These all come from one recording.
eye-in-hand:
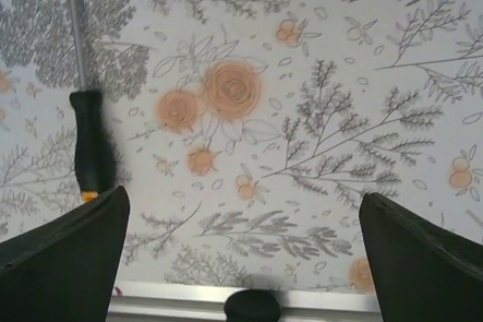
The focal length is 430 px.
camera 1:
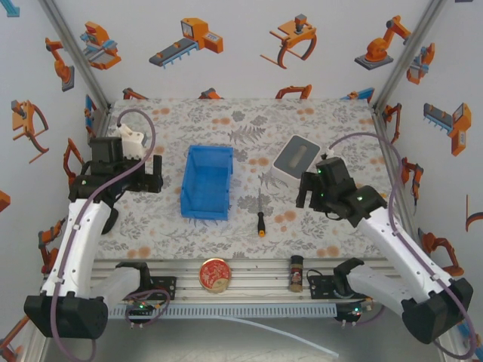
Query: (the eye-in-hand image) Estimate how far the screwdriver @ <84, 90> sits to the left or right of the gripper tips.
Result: left by 113 millimeters
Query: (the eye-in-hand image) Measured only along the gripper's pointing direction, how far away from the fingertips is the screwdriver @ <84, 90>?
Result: 140 millimeters
